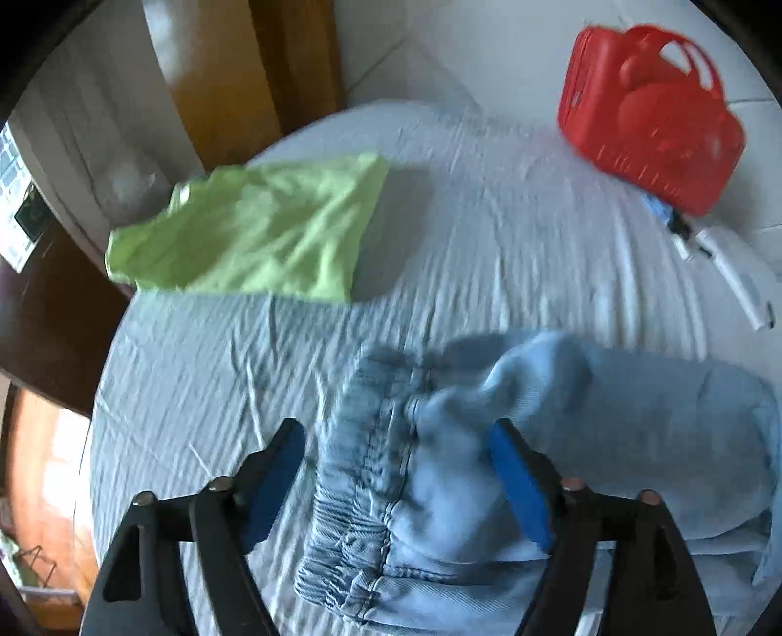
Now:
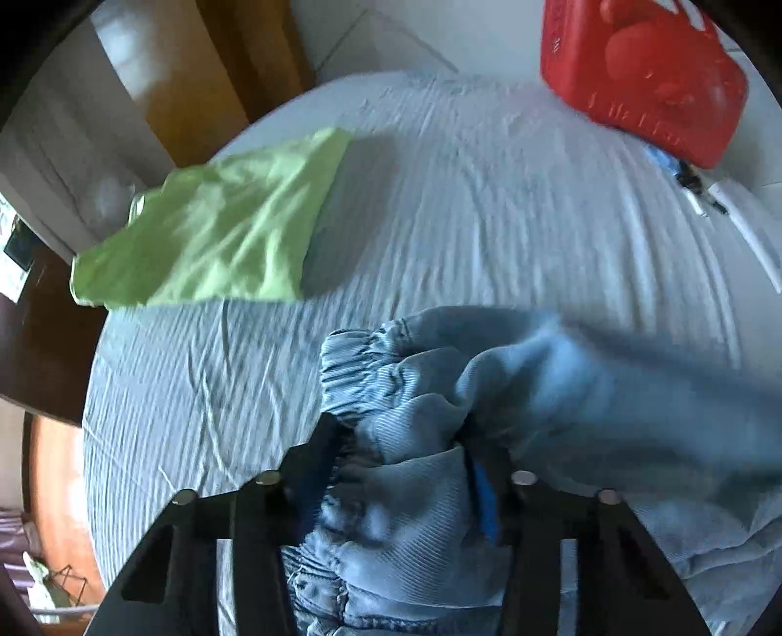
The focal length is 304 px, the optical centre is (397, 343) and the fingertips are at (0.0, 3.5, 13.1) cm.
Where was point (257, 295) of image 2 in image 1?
[310, 294]
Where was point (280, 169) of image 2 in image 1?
[330, 185]
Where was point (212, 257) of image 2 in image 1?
[265, 255]
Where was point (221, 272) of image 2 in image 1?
[274, 270]
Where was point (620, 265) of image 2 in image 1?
[611, 298]
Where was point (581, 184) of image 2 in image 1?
[584, 226]
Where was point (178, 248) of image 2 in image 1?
[226, 241]
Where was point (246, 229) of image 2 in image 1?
[299, 235]
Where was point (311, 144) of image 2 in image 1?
[357, 167]
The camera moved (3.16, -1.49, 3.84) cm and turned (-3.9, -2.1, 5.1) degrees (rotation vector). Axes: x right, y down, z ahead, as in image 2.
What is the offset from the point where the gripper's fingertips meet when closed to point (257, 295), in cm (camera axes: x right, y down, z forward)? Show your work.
In image 1: (310, 294)
Lens distortion: too large to triangulate
Estimated depth ≈ 19.7 cm
Right of the camera ≈ -9.9 cm
Down from the camera ≈ -3.4 cm
Offset = (right, down, depth) - fingertips = (-9.9, -3.4, 19.7) - (0.0, 3.5, 13.1) = (-9.9, -6.9, 6.6) cm
If I closed now, would that point be between the fingertips? no
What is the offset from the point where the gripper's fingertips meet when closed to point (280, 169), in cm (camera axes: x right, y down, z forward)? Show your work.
In image 1: (330, 185)
Lens distortion: too large to triangulate
Estimated depth ≈ 22.7 cm
Right of the camera ≈ -10.6 cm
Down from the camera ≈ -15.8 cm
Offset = (right, down, depth) - fingertips = (-10.6, -15.8, 22.7) - (0.0, 3.5, 13.1) = (-10.6, -19.3, 9.6) cm
If I closed now, would that point be between the fingertips? no
